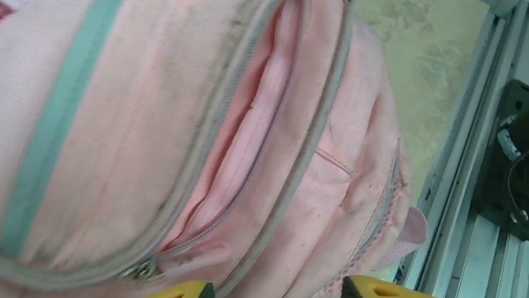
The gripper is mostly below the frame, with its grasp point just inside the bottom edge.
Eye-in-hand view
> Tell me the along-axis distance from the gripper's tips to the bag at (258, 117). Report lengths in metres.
0.085 metres
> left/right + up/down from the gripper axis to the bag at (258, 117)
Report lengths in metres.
left 0.008 metres, up 0.023 metres
